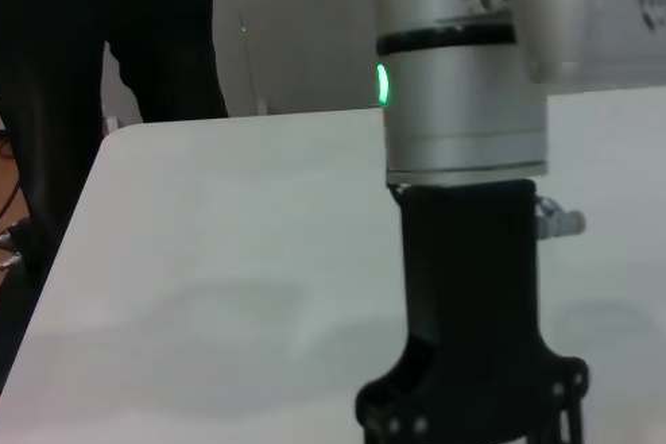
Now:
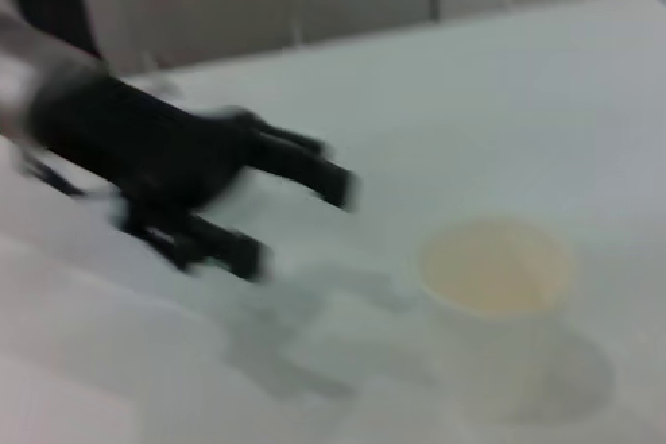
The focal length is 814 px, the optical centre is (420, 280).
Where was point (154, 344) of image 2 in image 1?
[237, 365]
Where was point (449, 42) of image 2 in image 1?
[556, 113]
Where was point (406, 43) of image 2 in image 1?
hidden
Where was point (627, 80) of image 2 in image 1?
out of view
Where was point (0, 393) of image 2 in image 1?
[85, 392]
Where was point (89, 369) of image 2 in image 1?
[173, 380]
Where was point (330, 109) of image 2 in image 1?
hidden
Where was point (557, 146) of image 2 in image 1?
[657, 224]
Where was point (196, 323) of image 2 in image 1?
[280, 350]
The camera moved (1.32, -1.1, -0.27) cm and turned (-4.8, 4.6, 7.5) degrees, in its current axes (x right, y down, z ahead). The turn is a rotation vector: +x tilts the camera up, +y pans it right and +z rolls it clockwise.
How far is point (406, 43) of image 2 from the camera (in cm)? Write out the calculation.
Match in image 1: hidden, so can't triangulate
Depth by eye ≈ 74.1 cm
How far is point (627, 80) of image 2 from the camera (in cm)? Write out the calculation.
Match in image 1: out of view, so can't triangulate
Depth by eye ≈ 66.8 cm
